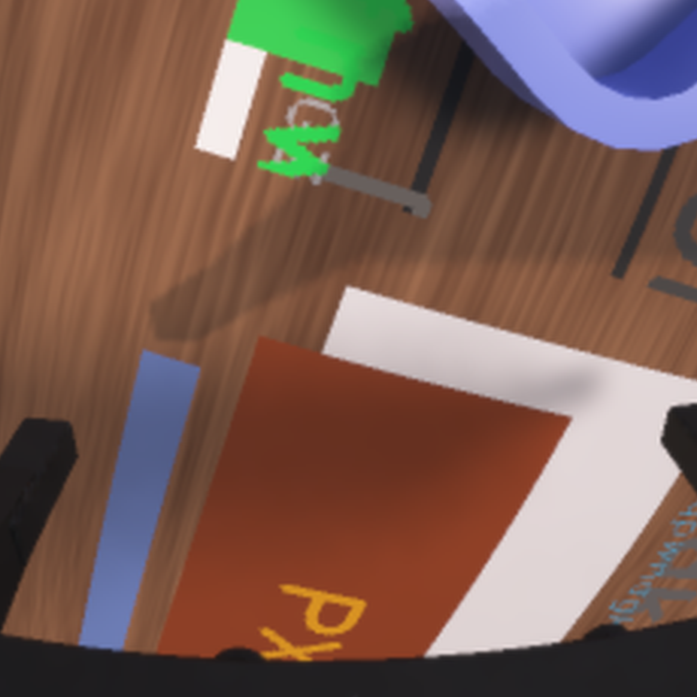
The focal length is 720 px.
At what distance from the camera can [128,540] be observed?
159 mm

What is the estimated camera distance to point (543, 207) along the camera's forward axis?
0.123m

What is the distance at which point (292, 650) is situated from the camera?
7.02 inches

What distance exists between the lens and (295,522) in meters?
0.156

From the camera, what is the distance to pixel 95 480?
0.150 metres

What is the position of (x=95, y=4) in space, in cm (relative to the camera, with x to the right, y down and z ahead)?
(-4.2, -5.6, 10.3)

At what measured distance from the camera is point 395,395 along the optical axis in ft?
0.461

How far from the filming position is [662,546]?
16.6 cm

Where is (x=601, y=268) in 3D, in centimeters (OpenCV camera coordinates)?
(4.8, -1.4, 12.9)

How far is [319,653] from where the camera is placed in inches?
7.05

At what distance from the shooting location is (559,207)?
0.123 metres

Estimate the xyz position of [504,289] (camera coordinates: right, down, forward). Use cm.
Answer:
(2.9, -1.0, 13.0)
